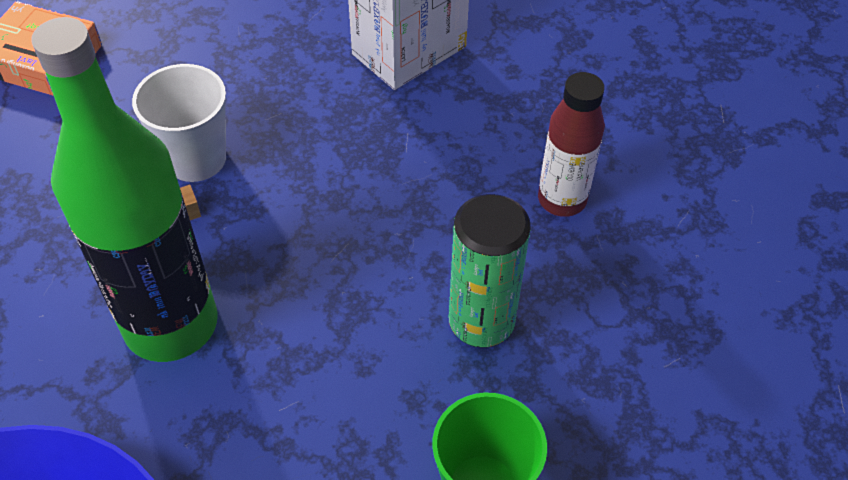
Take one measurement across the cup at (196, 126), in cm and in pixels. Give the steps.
Actual size ≈ 9.7 cm
Edges: (159, 69), (222, 165)
Apparent size = sqrt((222 - 159)^2 + (165 - 69)^2) = 115 px
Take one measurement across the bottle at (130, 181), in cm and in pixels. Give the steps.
Actual size ≈ 7.3 cm
Edges: (64, 213), (171, 163)
Apparent size = sqrt((171 - 64)^2 + (213 - 163)^2) = 118 px
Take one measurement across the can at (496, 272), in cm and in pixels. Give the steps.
Actual size ≈ 5.1 cm
Edges: (452, 265), (522, 276)
Apparent size = sqrt((522 - 452)^2 + (276 - 265)^2) = 71 px
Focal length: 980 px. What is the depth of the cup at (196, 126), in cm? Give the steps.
Distance from the camera = focal length * actual size / apparent size = 980 * 9.7 / 115 = 82.7 cm
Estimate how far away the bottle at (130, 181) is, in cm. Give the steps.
Distance from the camera = focal length * actual size / apparent size = 980 * 7.3 / 118 = 60.6 cm
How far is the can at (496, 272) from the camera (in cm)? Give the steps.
Distance from the camera = focal length * actual size / apparent size = 980 * 5.1 / 71 = 70.4 cm
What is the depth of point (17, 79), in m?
0.924
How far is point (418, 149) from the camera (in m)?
0.890
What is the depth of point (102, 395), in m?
0.744
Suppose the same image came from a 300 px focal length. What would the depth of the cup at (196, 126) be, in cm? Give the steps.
Distance from the camera = focal length * actual size / apparent size = 300 * 9.7 / 115 = 25.3 cm
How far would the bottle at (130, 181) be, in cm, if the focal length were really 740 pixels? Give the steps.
Distance from the camera = focal length * actual size / apparent size = 740 * 7.3 / 118 = 45.8 cm
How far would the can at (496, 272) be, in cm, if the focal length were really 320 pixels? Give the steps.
Distance from the camera = focal length * actual size / apparent size = 320 * 5.1 / 71 = 23.0 cm
